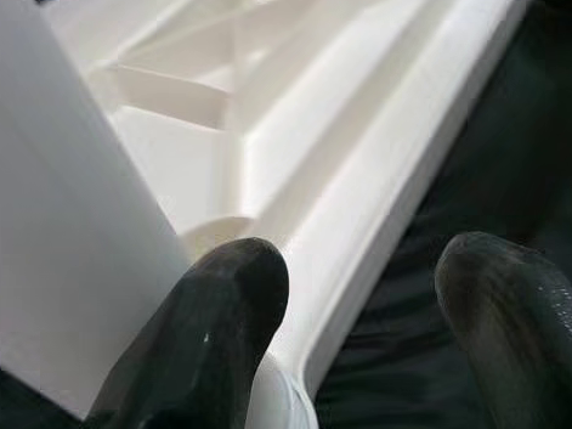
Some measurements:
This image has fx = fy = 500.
How much is the distance from pixel (154,319) to pixel (351,385)? In centimeters, please. Answer: 12.2
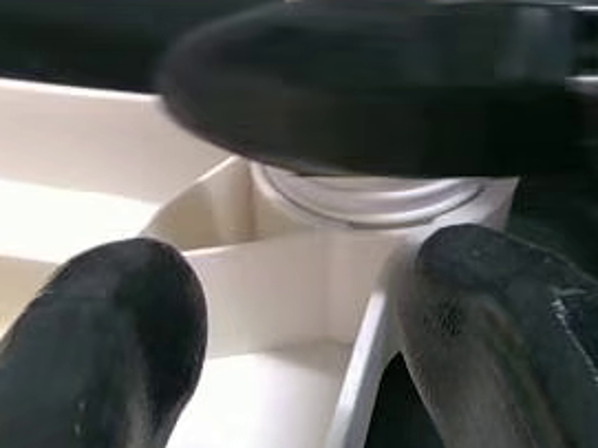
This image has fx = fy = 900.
How much is the distance from pixel (572,409) to pixel (49,325)? In centimeters, please. Answer: 4.0
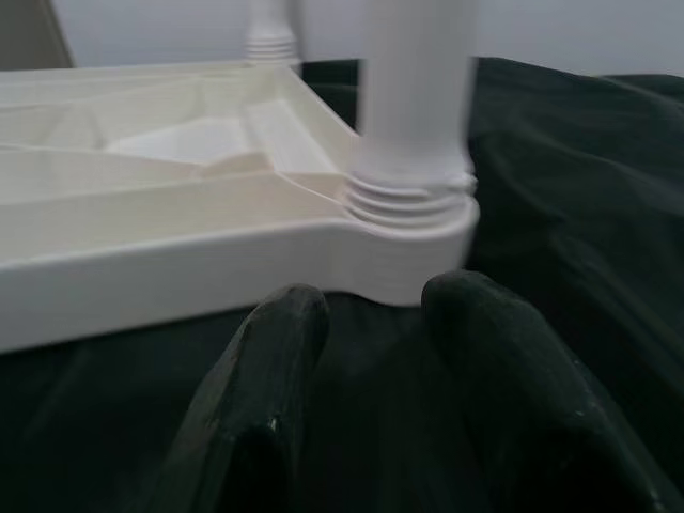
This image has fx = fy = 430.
How much is the distance from pixel (283,377) to pixel (508,377)? In centimeters, please. Answer: 3.4
